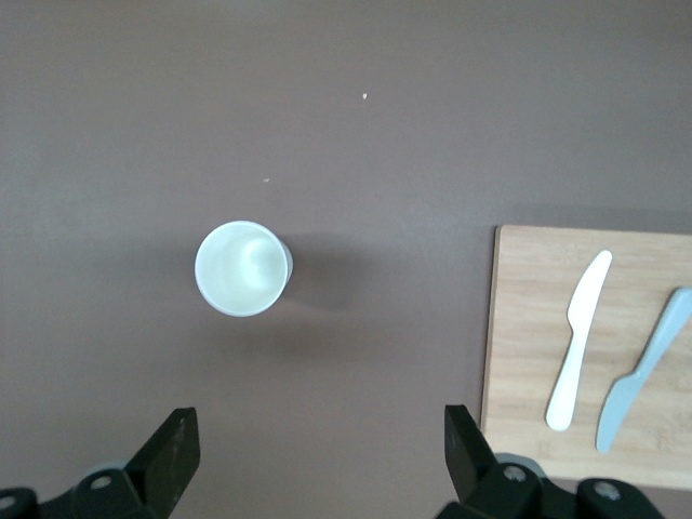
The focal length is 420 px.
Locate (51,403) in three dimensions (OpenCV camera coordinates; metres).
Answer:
(-0.311, 0.149, 0.434)

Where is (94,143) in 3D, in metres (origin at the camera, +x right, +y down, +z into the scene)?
(-0.259, -0.120, 0.422)

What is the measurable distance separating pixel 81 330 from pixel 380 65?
15.92 inches

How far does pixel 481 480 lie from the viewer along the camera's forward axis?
105 millimetres

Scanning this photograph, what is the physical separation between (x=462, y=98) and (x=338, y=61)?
0.125 m

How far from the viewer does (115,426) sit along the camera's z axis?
431mm

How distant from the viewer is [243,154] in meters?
0.415

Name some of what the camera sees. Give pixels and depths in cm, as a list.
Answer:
- board (523, 323): 39.4 cm

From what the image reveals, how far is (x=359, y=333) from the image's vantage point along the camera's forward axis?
0.415 m

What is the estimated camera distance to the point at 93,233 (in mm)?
425

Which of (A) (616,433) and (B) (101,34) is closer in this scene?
(A) (616,433)

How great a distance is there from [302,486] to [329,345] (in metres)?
0.148

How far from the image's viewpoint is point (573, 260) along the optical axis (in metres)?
0.389

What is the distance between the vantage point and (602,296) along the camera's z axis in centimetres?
38.9

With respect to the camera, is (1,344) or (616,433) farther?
(1,344)

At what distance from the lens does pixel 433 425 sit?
0.414m

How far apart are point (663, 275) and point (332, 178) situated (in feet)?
1.061
